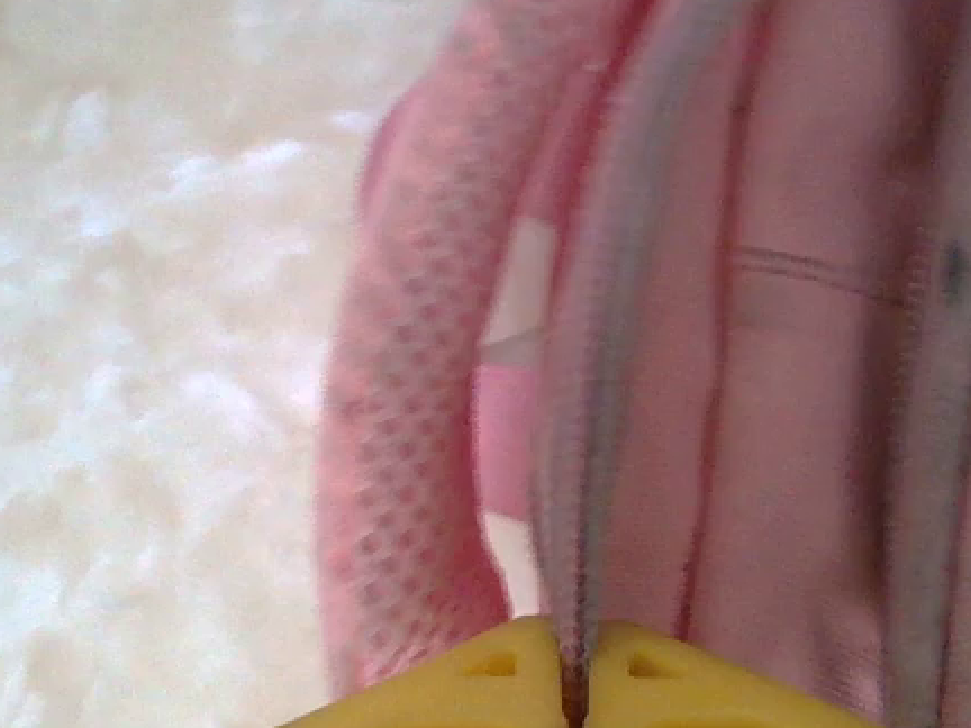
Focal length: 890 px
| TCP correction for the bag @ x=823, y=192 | Right: 3.9 cm, up: 3.4 cm. |
